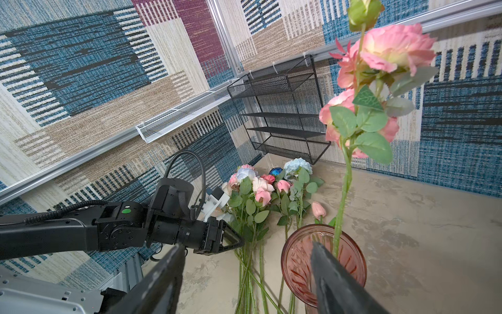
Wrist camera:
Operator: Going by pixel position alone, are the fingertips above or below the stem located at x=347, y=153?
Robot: The fingertips appear below the stem located at x=347, y=153 in the picture.
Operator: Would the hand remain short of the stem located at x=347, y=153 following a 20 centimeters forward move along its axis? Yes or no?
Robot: No
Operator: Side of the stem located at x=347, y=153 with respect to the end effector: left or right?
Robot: Right.
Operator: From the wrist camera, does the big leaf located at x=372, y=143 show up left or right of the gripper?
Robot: That's right.
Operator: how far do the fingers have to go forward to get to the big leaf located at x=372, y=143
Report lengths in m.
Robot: It's 0.092 meters.
